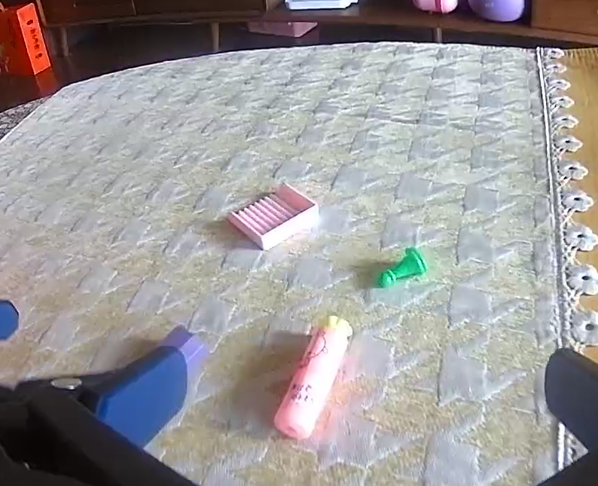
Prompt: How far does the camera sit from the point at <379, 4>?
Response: 165.9 cm

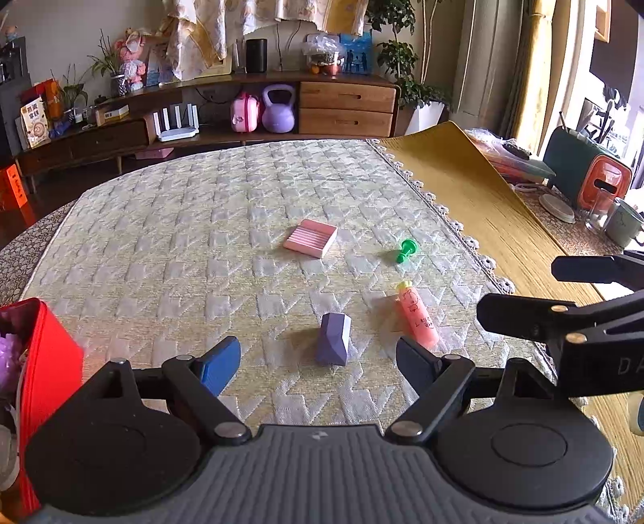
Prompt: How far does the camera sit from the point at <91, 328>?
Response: 20.5 cm

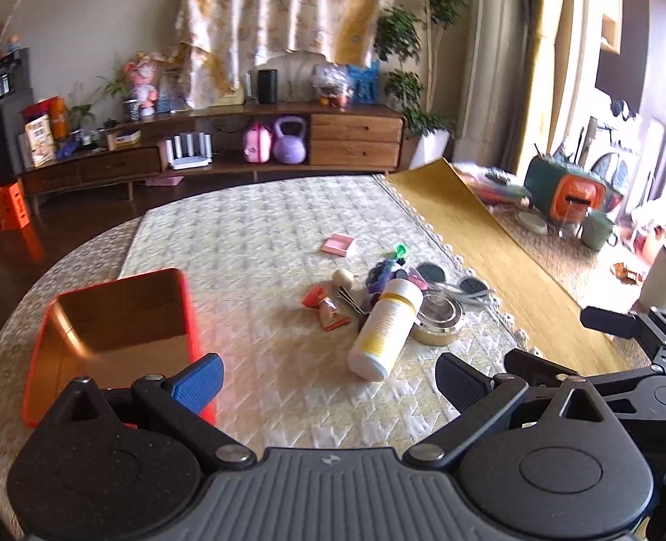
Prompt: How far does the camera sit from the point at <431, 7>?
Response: 135.4 cm

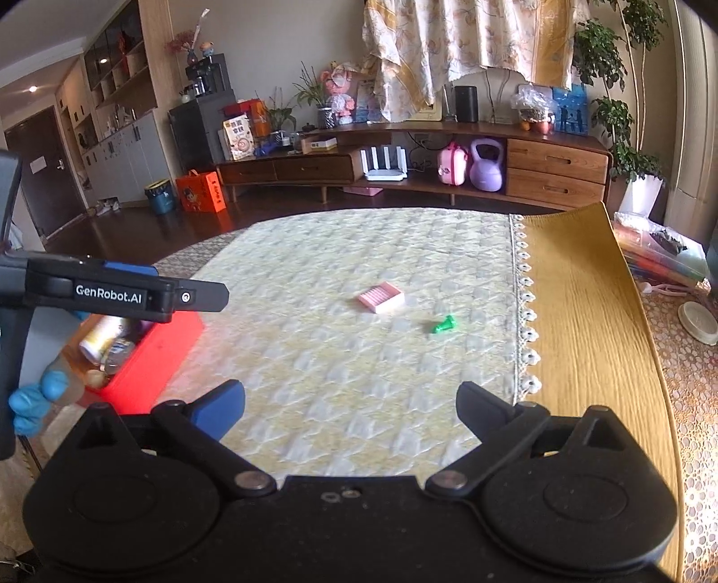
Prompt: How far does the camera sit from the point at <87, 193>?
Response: 373.0 cm

